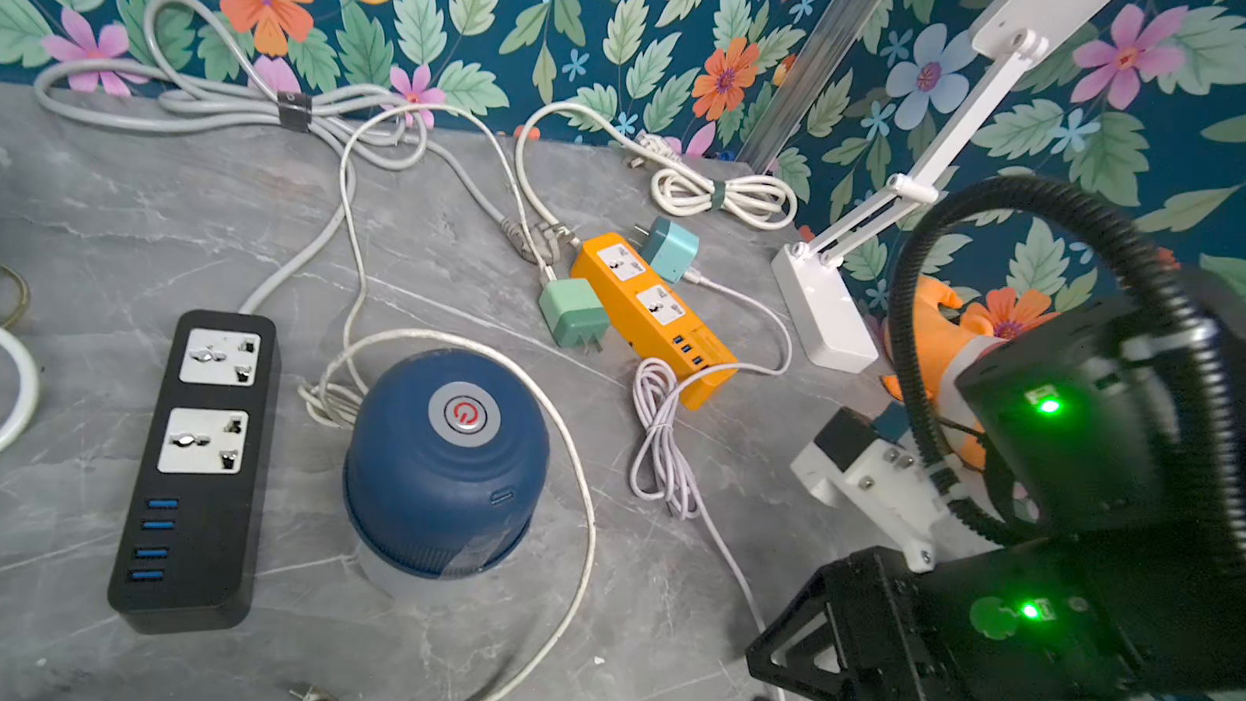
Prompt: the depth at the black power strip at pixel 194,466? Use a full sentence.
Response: The estimated depth of the black power strip at pixel 194,466 from the camera is 248 millimetres.

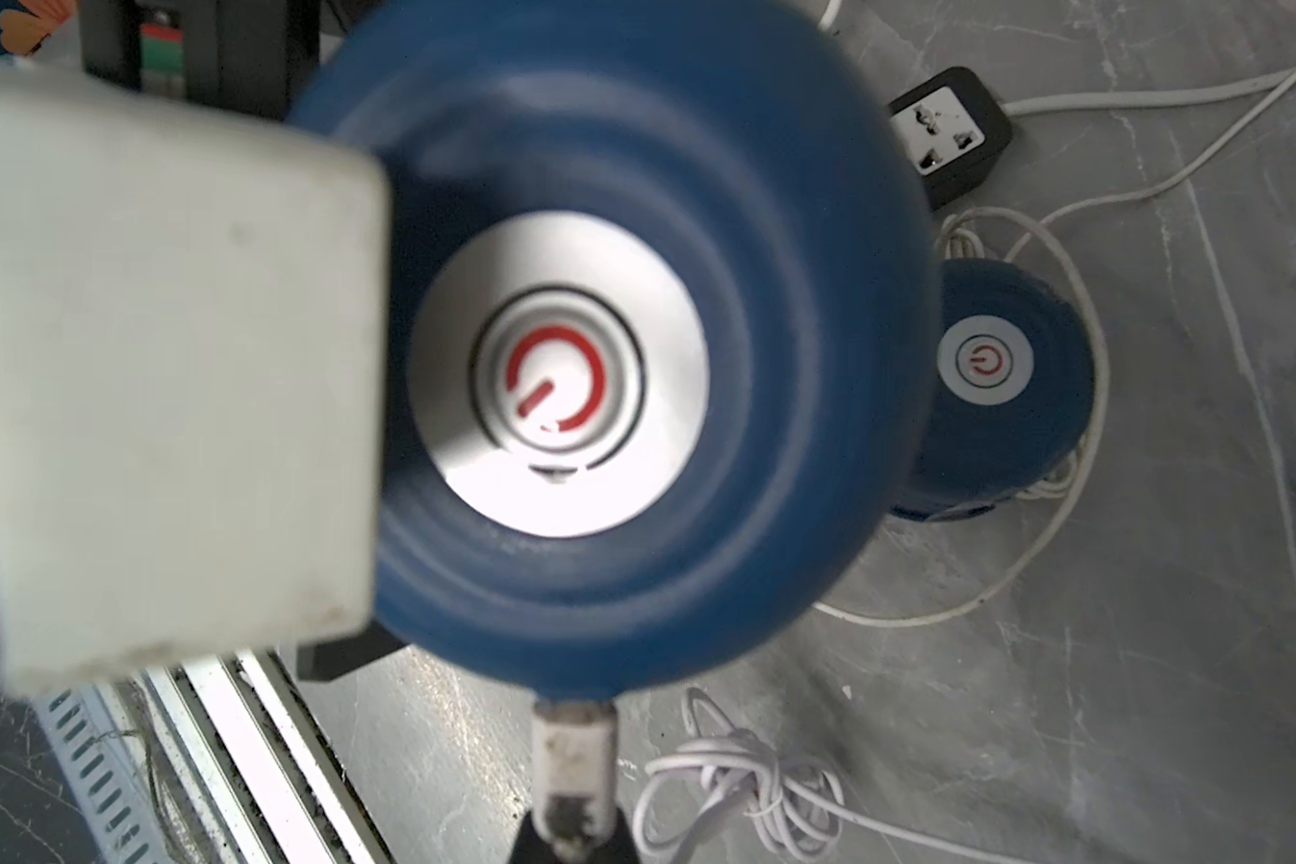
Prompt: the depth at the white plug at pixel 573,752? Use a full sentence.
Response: The estimated depth of the white plug at pixel 573,752 from the camera is 81 millimetres.

